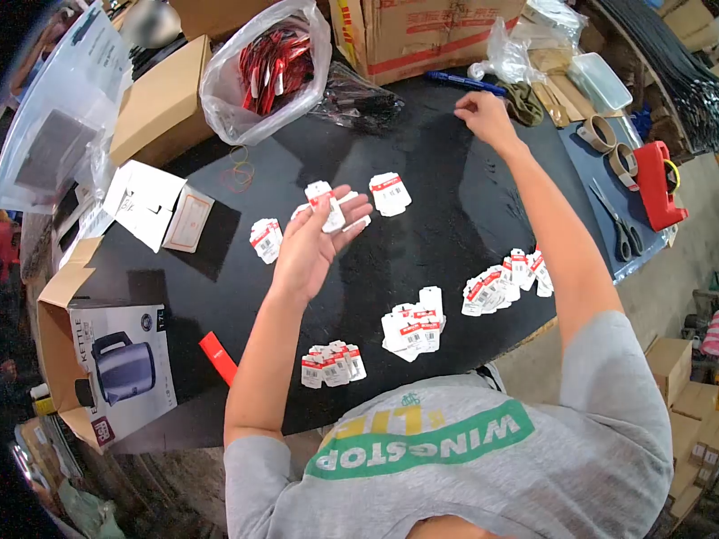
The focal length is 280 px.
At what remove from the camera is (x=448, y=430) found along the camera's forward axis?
0.229 metres

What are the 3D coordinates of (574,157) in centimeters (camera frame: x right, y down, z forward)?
(41.5, -22.4, 38.7)

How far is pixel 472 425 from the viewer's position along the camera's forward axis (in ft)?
0.726

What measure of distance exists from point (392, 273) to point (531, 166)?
251 mm

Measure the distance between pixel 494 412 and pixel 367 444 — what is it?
130 millimetres

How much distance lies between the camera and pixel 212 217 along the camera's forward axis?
16.81 inches

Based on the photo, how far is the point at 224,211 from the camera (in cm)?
43.0

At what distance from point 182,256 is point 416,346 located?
42.5 centimetres

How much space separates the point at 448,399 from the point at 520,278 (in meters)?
0.236

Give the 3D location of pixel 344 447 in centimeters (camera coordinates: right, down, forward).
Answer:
(-2.0, 17.9, 23.6)

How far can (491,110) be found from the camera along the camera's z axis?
1.033 feet

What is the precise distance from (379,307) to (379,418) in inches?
6.80

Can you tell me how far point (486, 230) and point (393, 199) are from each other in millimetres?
151

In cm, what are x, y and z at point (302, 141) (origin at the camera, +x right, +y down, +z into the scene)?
(-10.0, -21.3, 42.1)

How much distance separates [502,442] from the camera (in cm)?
18.6

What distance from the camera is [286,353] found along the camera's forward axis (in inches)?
12.28

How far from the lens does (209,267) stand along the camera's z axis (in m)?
0.418

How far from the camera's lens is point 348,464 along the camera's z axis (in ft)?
0.711
